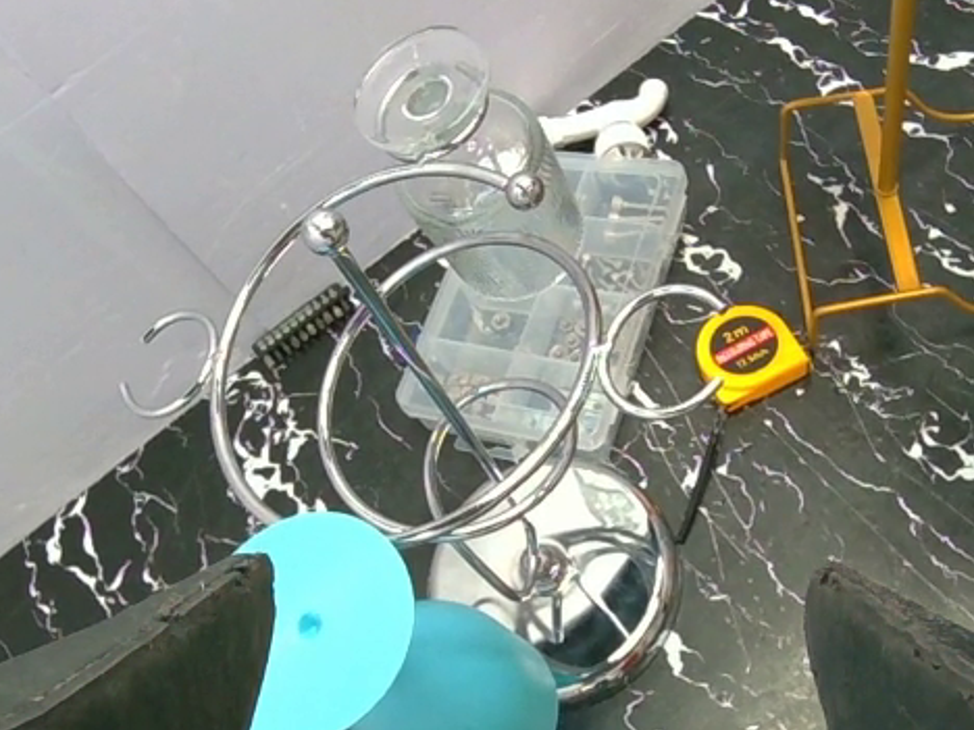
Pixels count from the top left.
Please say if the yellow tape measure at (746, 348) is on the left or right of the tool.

right

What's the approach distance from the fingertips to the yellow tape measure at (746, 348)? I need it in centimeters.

31.4cm

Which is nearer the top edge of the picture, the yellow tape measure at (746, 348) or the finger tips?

the yellow tape measure at (746, 348)

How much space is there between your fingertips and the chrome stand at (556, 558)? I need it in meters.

0.356m

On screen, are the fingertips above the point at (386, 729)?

yes

